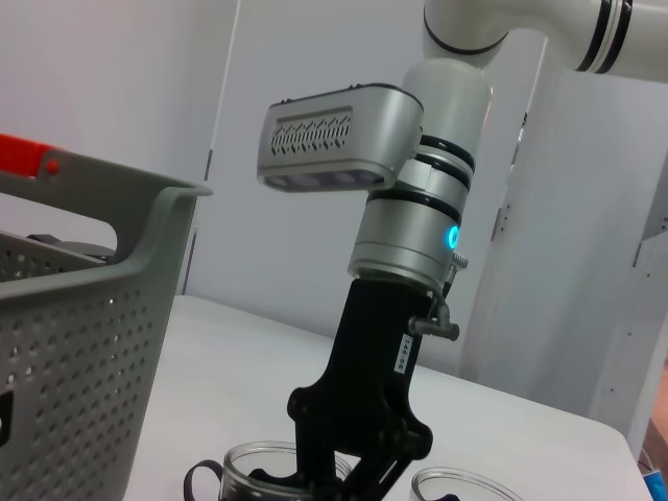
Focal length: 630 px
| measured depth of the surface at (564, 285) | 87 cm. |
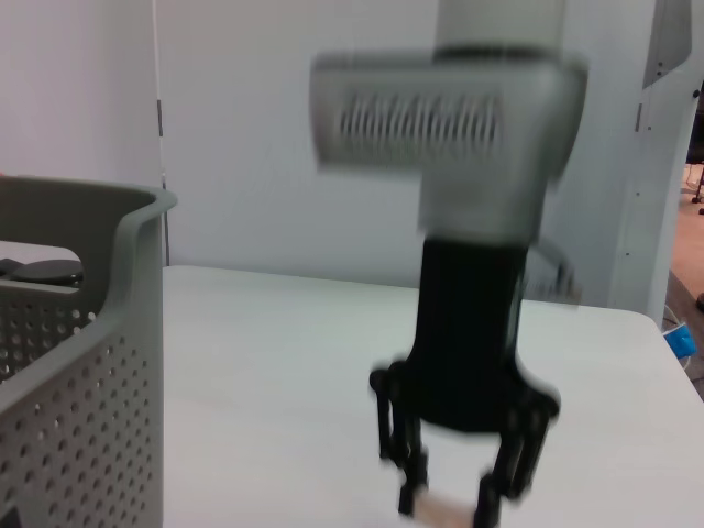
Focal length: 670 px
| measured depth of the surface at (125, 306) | 27 cm. |
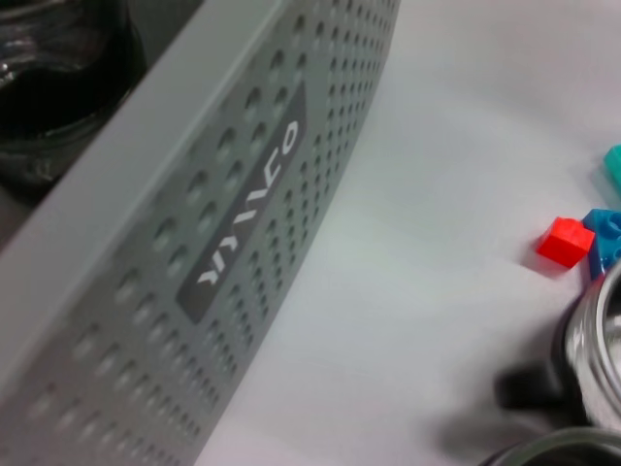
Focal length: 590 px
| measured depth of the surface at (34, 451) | 9 cm. |
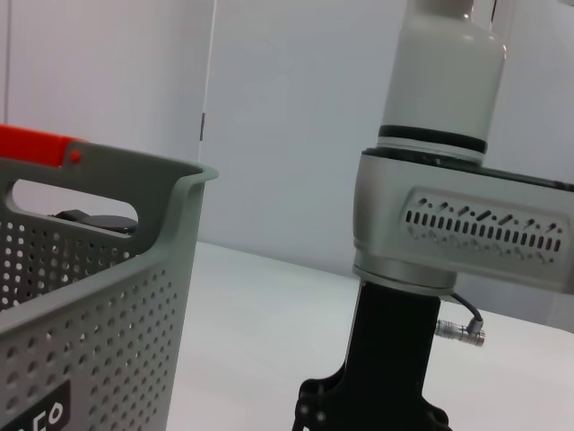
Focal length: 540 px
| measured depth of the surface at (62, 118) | 56 cm. |
